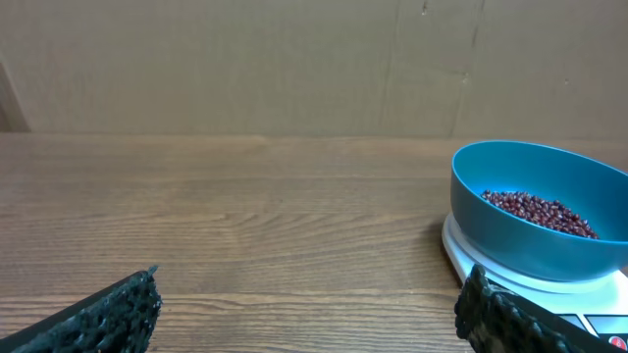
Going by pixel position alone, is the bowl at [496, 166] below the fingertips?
No.

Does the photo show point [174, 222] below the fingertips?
No.

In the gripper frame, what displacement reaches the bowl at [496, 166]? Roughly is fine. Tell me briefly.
Move 20 centimetres right, 7 centimetres down and 26 centimetres forward.

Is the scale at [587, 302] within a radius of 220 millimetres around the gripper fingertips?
no

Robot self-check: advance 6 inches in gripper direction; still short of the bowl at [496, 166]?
yes

